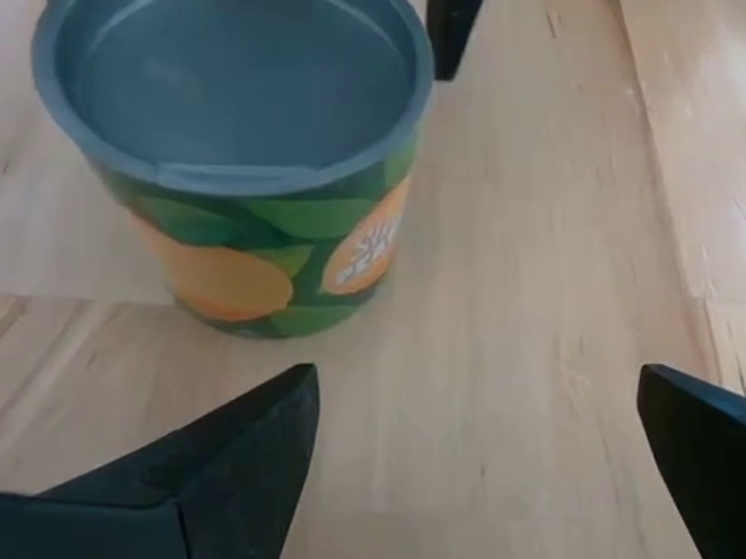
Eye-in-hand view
> The green can at (239, 105): offset from the fingertips, in the hand frame? A rough figure will do.
left 48 millimeters, up 54 millimeters, forward 9 millimeters
